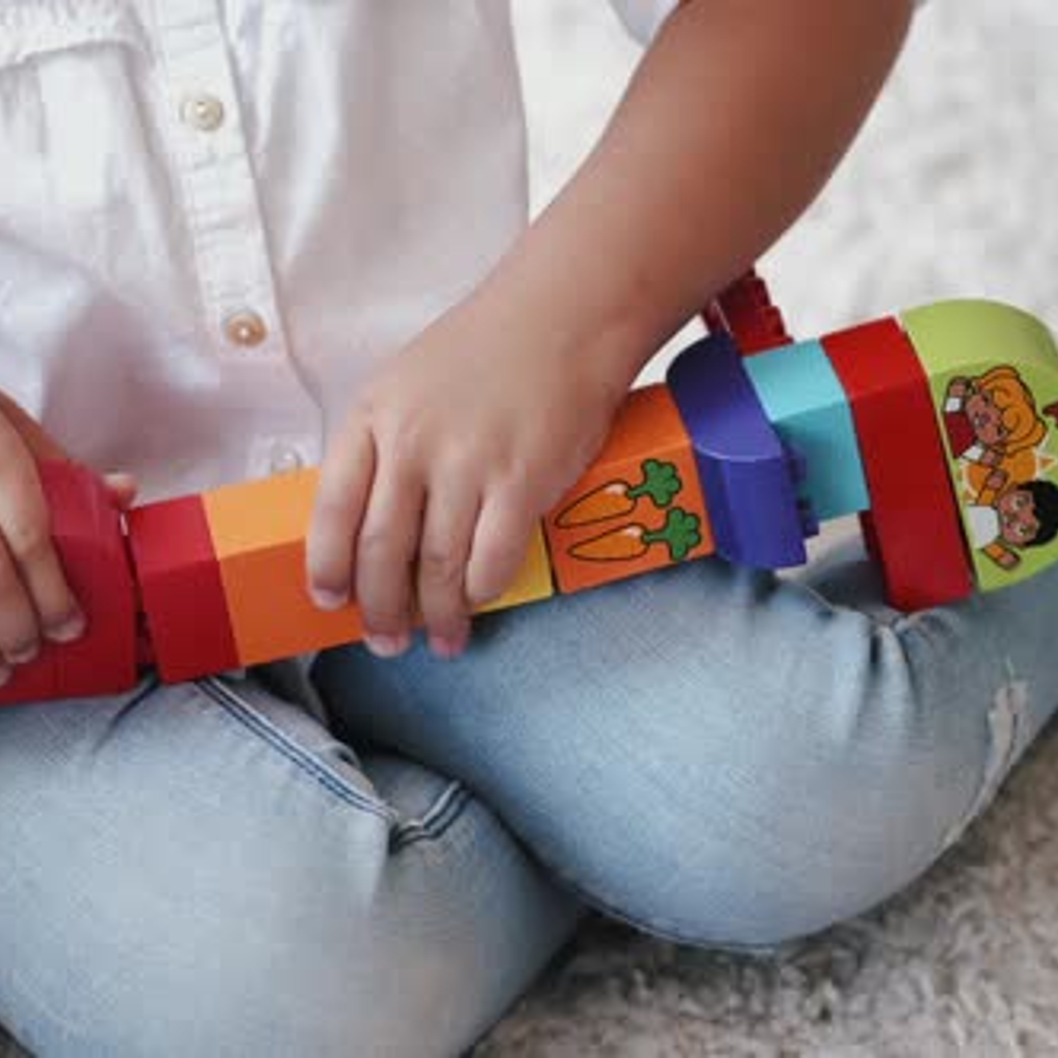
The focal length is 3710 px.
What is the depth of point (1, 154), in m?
0.871
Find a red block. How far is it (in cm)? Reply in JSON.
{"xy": [903, 466], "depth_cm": 82.0}
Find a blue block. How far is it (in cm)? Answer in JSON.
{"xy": [740, 460], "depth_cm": 80.8}
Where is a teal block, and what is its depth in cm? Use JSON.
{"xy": [814, 425], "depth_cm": 81.4}
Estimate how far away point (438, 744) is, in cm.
88.6
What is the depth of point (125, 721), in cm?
85.6
